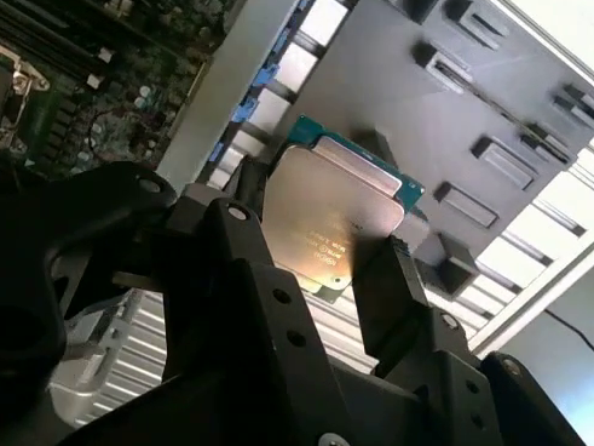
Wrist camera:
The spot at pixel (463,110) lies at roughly 14.6 inches from the camera.
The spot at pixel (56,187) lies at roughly 3.6 inches from the camera.
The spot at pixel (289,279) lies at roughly 3.7 inches from the camera.
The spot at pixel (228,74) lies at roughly 7.7 inches from the camera.
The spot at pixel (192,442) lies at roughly 2.5 inches from the camera.
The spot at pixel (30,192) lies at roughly 3.4 inches from the camera.
